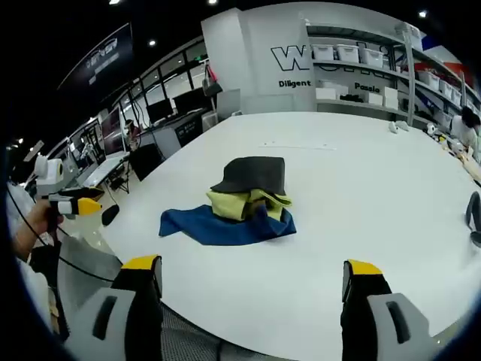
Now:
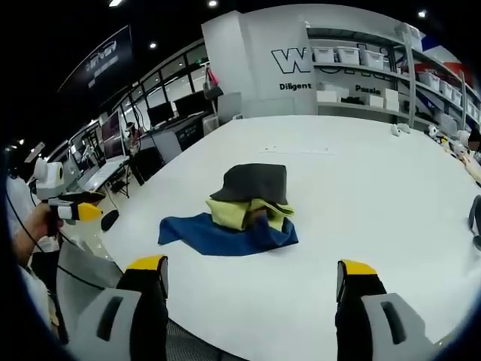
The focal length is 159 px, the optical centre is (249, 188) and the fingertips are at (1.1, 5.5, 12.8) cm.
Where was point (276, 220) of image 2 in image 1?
[274, 211]
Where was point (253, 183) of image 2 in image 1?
[252, 174]
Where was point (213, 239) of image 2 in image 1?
[213, 230]
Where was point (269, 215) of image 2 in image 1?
[268, 206]
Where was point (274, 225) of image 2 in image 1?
[273, 215]
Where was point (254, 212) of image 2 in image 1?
[253, 203]
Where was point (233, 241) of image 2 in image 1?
[233, 231]
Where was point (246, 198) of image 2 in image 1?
[245, 189]
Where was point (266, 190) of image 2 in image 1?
[265, 181]
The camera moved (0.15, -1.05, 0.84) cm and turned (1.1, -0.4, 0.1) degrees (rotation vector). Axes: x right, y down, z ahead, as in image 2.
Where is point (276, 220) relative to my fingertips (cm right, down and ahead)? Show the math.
Match in image 1: (274, 211)
Lens distortion: small
Corrected for the turn = (274, 211) rotated by (-1.1, 0.4, -0.1) degrees = (275, 214)
Disparity in y = 214 - 220 = -6 px, too small to triangulate
Estimated depth ≈ 26.8 cm
Right of the camera ≈ 4.6 cm
Down from the camera ≈ 5.6 cm
Offset = (right, down, depth) - fingertips = (4.6, 5.6, 26.8) - (1.1, 5.5, 12.8) = (3.5, 0.1, 14.0) cm
Between the fingers? no
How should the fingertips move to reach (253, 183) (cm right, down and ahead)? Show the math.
Match in image 1: (252, 174)
Lens distortion: small
Corrected for the turn = (252, 174) rotated by (-1.1, 0.4, -0.1) degrees = (253, 177)
Disparity in y = 177 - 183 = -6 px, too small to triangulate
Estimated depth ≈ 27.9 cm
Right of the camera = (x - centre x) * depth / focal length = (253 - 249) * 27.9 / 159 = 0.7 cm
Down from the camera = (y - centre y) * depth / focal length = (183 - 188) * 27.9 / 159 = -0.9 cm
Offset = (right, down, depth) - fingertips = (0.7, -0.9, 27.9) - (1.1, 5.5, 12.8) = (-0.4, -6.4, 15.1) cm
Between the fingers? no
